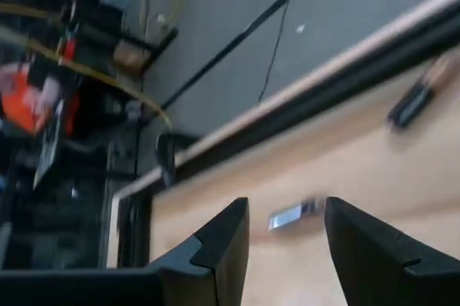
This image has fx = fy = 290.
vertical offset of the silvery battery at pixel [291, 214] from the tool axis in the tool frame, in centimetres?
down 7
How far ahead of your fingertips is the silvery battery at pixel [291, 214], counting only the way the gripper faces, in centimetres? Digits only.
11
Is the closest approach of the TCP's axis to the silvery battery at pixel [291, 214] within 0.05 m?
No.
